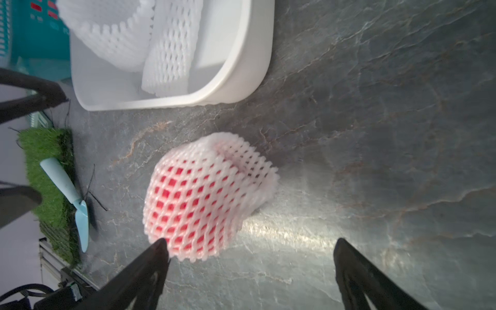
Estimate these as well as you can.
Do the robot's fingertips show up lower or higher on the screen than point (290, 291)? Higher.
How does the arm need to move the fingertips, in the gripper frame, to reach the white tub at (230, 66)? Left: 1 cm / up: 8 cm / forward: 5 cm.
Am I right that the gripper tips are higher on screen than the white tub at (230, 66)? No.
